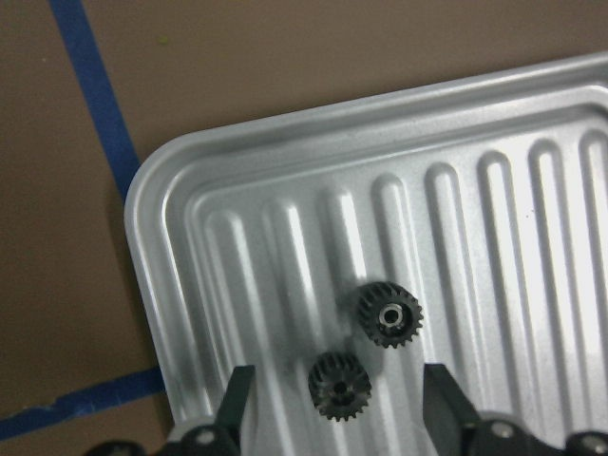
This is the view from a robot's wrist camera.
Query: How wide does the hand have to open to take the small black bearing gear located at (338, 380)?
Result: roughly 2.2 centimeters
